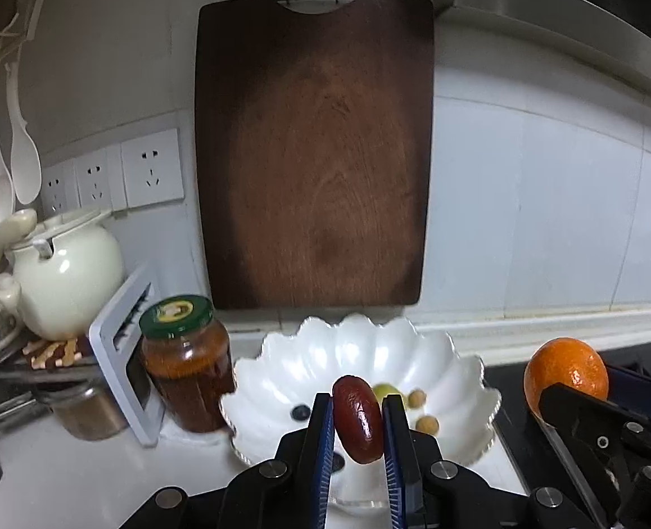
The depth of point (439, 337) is 410 mm.
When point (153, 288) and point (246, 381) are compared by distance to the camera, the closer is point (246, 381).
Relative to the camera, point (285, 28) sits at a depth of 318 mm.
